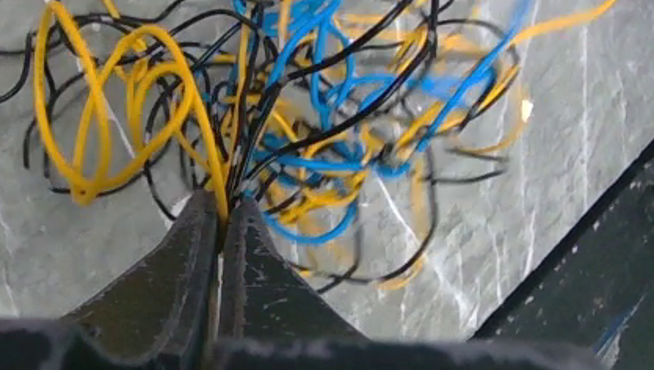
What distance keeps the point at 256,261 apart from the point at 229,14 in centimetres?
12.3

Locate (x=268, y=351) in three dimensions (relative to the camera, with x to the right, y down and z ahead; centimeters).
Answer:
(-0.3, 0.8, 3.4)

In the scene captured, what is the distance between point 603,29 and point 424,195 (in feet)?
0.47

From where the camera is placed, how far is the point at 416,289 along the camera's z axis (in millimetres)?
286

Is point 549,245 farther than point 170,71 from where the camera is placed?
Yes

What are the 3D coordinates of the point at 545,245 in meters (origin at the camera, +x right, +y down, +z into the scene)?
(0.103, 0.028, 0.340)

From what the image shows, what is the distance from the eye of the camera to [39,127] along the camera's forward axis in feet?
0.59

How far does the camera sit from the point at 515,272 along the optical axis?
327mm

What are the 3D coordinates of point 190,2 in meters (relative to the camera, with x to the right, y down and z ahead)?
(-0.042, -0.056, 0.202)

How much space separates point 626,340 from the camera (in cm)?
39.1

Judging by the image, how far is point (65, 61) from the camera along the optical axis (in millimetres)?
181

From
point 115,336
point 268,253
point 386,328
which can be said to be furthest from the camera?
point 386,328

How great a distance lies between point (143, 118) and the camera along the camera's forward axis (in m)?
0.20

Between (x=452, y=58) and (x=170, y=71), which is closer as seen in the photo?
(x=170, y=71)

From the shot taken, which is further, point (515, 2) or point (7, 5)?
point (515, 2)

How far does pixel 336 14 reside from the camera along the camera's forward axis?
238mm

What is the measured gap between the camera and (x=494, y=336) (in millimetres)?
322

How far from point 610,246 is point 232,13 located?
0.854 feet

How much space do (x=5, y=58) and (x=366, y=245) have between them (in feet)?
0.49

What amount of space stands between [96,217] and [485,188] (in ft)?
0.58

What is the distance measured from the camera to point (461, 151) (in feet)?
0.96

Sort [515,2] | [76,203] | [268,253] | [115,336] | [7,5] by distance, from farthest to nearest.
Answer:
[515,2], [76,203], [7,5], [268,253], [115,336]

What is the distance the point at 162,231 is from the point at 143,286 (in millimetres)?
119
